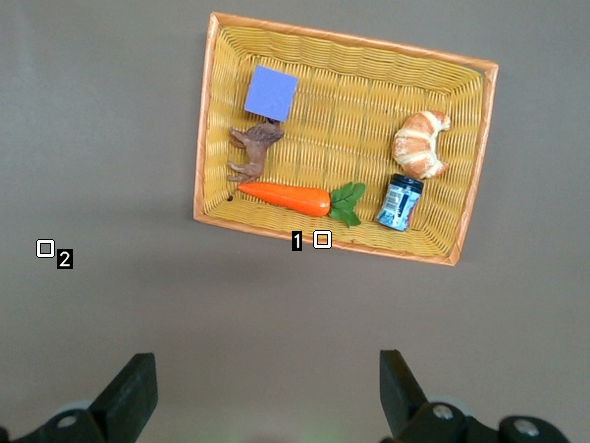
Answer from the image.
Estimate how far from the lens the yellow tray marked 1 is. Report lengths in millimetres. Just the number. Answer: 554
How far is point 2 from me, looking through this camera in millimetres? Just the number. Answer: 618
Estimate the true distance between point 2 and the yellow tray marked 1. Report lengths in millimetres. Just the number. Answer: 454
